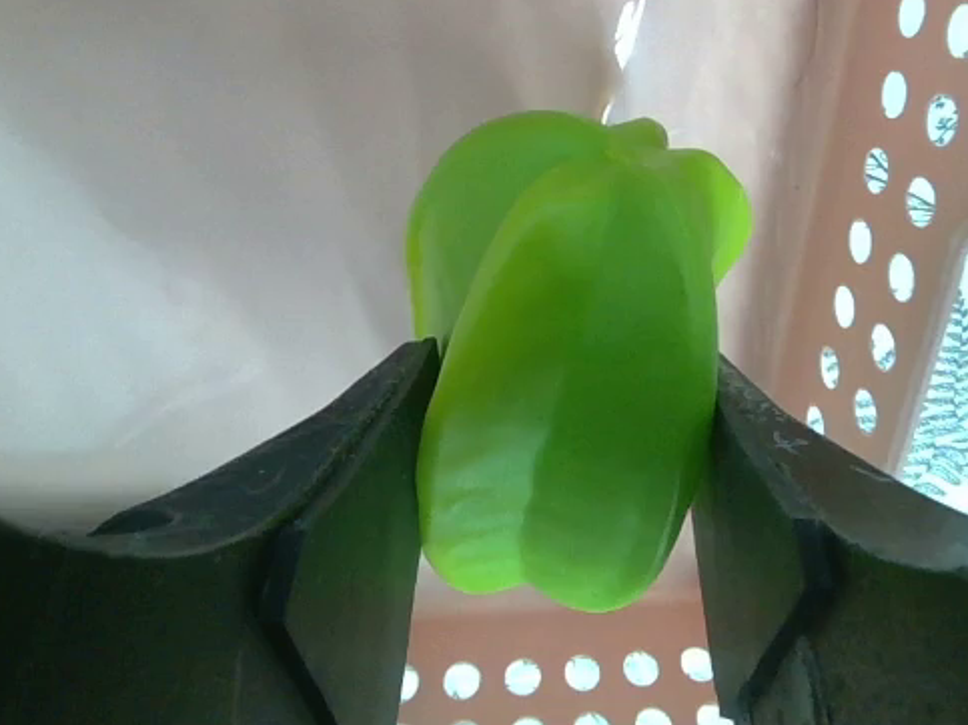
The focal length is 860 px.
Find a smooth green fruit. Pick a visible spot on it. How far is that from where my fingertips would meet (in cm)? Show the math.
Where the fingertips would meet: at (558, 364), depth: about 14.9 cm
Smooth green fruit: at (564, 445), depth: about 11.2 cm
Ahead = object depth - fingertip depth = 11.2 - 14.9 = -3.7 cm
Right of the fingertips: about 0.1 cm
Down from the fingertips: about 0.6 cm
Straight-line distance = sqrt(ahead^2 + right^2 + down^2) = sqrt((-3.7)^2 + 0.1^2 + 0.6^2) = 3.7 cm
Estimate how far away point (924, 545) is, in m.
0.066
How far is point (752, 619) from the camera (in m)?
0.089
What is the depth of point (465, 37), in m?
0.162
